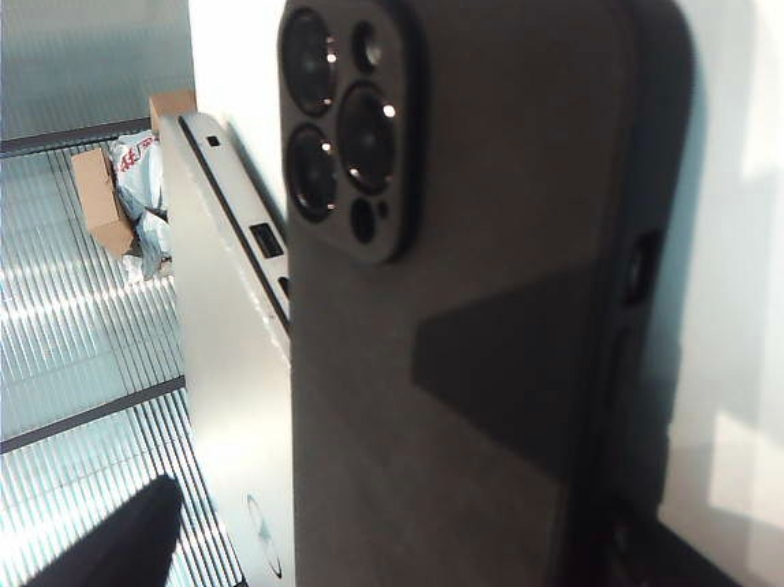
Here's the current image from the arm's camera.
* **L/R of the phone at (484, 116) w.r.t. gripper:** Right.
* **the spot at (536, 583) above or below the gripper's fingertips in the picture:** Below.
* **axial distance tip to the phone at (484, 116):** 0.011 m.
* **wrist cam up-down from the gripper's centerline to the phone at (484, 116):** Up by 0.057 m.
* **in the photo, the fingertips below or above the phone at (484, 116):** Below.
